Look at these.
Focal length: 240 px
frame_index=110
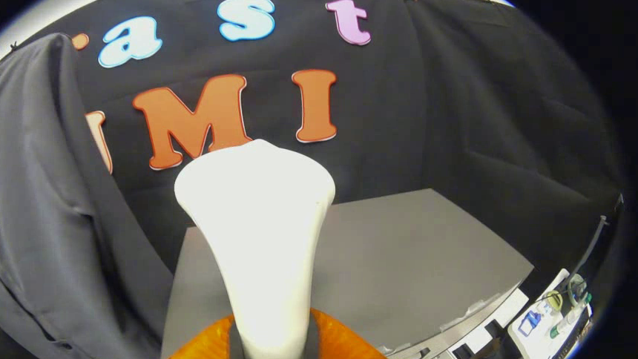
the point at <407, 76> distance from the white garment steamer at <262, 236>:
117.4 centimeters
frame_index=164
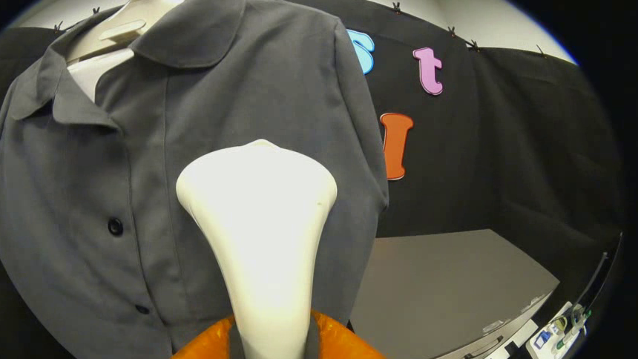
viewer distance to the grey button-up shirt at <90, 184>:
13.0 centimeters
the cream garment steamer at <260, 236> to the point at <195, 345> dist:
7.1 centimeters
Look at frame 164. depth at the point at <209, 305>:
17.6 centimeters
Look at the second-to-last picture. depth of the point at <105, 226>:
15.8 centimeters
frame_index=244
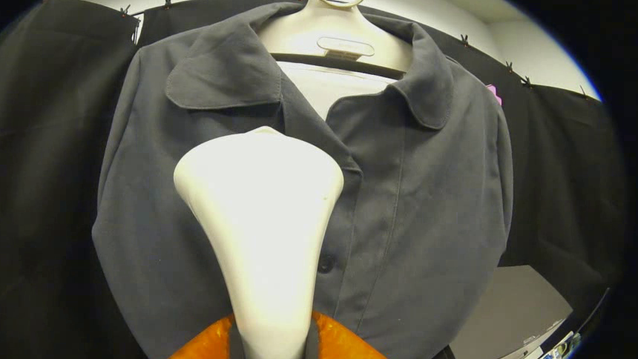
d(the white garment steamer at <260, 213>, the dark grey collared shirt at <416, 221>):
15.4 centimeters
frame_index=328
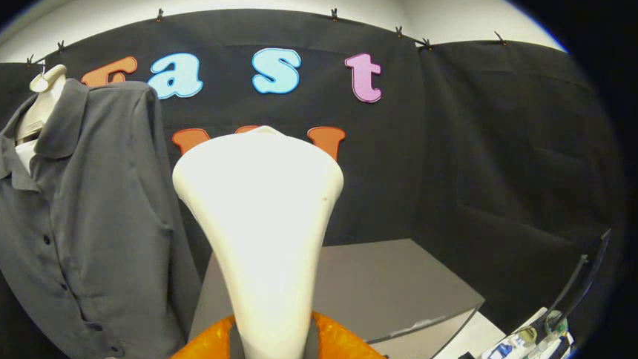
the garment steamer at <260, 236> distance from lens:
11.0 centimeters
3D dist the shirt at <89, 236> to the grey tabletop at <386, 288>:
53.8 centimeters
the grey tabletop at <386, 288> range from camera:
43.0 centimeters
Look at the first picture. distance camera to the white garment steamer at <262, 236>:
10.9 centimeters
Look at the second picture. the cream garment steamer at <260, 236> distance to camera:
11.3 centimeters
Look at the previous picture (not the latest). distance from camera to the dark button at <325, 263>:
19.4 centimeters
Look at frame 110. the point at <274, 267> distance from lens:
10.5 centimeters
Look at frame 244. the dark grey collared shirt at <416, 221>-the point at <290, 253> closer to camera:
the point at <290, 253>
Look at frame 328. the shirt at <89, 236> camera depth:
21.9 centimeters
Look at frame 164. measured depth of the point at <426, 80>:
100.2 centimeters
